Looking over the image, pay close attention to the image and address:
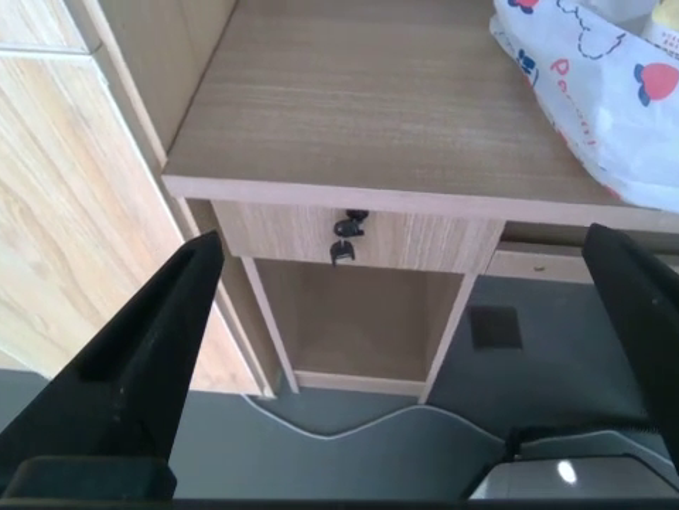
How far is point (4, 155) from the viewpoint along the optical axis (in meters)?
0.411

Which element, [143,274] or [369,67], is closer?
[369,67]

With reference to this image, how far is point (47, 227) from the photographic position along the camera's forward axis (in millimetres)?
498

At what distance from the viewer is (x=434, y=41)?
1.726ft

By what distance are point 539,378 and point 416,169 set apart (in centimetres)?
79.3

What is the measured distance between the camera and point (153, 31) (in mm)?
388

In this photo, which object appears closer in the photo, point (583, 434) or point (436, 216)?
point (436, 216)

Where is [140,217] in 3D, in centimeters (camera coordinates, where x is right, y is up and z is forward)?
(-19.8, 3.7, 46.8)

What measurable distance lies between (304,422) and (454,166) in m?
0.737

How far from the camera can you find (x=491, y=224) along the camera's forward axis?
1.467 feet

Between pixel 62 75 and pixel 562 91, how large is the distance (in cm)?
38.5

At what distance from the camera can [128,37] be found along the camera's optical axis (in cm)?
35.0

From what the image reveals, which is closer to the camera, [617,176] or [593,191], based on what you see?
[617,176]

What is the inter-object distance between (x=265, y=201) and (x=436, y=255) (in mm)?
194

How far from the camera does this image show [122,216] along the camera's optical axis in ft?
1.538

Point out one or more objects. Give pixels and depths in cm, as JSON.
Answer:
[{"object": "drawer lock", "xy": [345, 228], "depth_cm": 43.8}]

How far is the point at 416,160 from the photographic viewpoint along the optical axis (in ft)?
1.370

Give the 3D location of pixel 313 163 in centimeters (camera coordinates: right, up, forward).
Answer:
(-2.3, 8.0, 41.6)
